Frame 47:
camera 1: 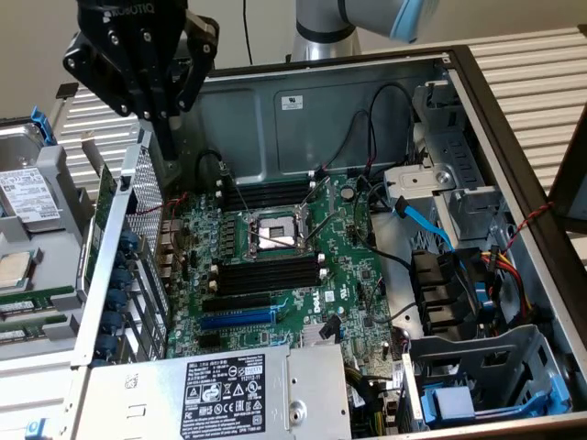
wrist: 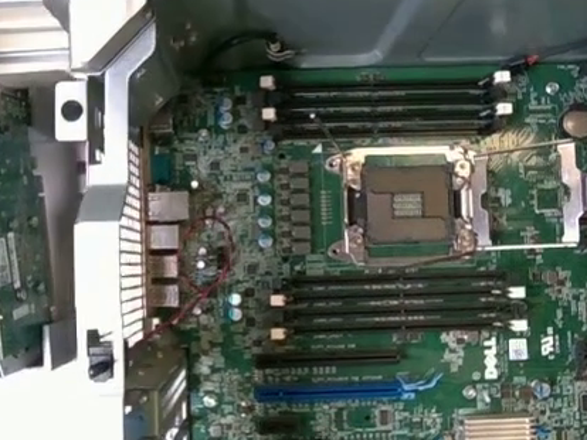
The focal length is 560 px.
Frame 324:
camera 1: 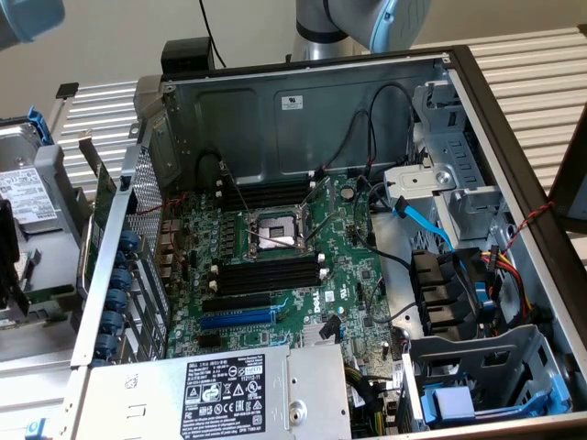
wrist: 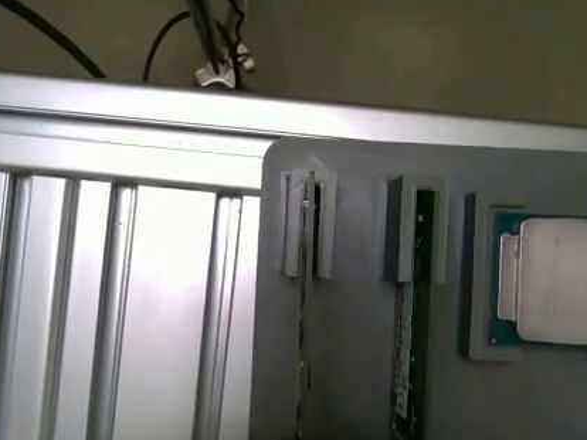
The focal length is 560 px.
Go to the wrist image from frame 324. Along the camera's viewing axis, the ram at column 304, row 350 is 196 millimetres out.
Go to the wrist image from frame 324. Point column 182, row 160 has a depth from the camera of 209 millimetres.
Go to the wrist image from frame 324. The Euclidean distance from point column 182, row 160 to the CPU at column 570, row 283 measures 143 millimetres.
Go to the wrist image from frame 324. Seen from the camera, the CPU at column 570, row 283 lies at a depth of 191 millimetres.
